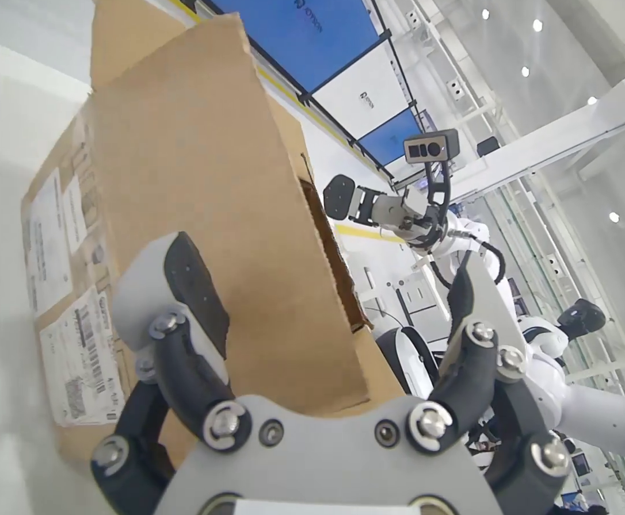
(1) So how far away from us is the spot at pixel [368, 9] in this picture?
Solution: Looks like 2197 millimetres.
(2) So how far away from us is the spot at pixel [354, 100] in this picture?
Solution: Looks like 3281 millimetres.
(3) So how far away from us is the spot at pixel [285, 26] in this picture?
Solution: Looks like 2176 millimetres.
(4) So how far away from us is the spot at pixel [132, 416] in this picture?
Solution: Looks like 77 millimetres.
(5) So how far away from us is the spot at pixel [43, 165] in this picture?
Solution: Looks like 225 millimetres.
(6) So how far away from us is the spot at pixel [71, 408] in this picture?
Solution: Looks like 192 millimetres.
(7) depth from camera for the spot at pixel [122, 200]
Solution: 163 millimetres or so.
